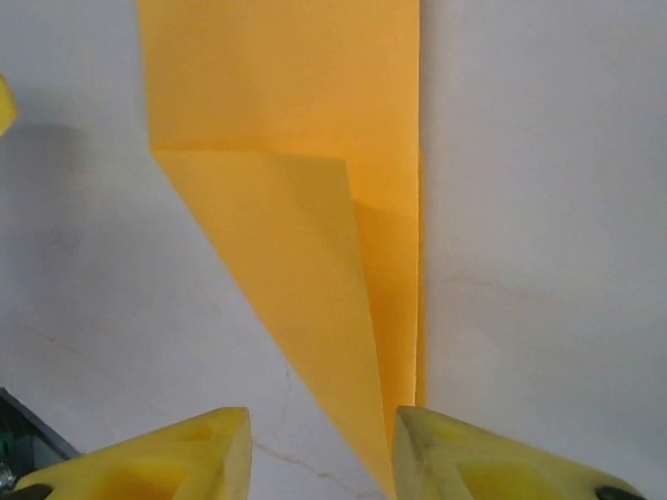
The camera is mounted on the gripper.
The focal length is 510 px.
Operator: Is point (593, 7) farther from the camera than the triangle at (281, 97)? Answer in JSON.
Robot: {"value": false}
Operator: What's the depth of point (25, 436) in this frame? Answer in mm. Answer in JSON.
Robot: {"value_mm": 273}
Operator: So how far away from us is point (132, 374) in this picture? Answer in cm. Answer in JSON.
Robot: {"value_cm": 20.4}
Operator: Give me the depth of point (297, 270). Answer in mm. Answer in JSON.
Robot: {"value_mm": 145}
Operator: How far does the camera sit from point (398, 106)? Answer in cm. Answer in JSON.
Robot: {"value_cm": 11.8}
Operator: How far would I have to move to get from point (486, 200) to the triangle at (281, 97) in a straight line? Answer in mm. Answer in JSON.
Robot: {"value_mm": 61}
